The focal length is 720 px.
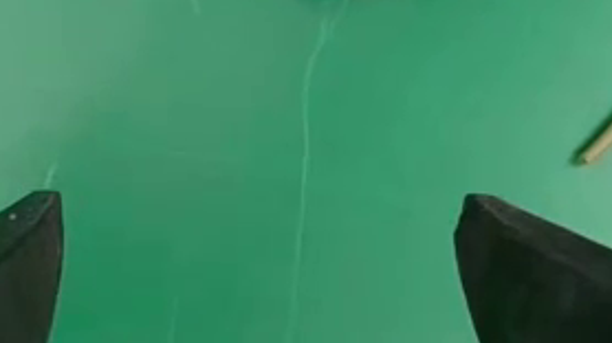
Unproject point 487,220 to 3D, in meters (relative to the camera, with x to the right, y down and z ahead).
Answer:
(0.023, 0.006, 0.101)

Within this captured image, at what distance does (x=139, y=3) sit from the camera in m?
0.220

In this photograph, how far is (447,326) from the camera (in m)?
0.252

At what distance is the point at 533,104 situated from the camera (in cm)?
27.3

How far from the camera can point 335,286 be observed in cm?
23.9

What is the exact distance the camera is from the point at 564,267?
86mm

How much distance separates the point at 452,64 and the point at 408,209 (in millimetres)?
55

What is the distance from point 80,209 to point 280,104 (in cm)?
7.3

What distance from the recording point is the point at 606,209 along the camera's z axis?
28.1 centimetres

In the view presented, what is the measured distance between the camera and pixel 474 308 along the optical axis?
0.332 feet

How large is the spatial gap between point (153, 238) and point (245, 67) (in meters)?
0.063

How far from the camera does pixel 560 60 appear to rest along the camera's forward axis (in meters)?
0.280

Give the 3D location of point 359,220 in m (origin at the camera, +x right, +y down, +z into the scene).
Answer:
(0.016, 0.016, 0.243)

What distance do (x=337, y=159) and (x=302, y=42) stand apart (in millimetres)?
41

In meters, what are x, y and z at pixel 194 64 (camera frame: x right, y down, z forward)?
(-0.036, -0.034, 0.225)

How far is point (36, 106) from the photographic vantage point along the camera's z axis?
0.671 feet

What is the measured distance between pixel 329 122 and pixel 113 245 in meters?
0.082

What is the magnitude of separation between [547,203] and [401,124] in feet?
0.201
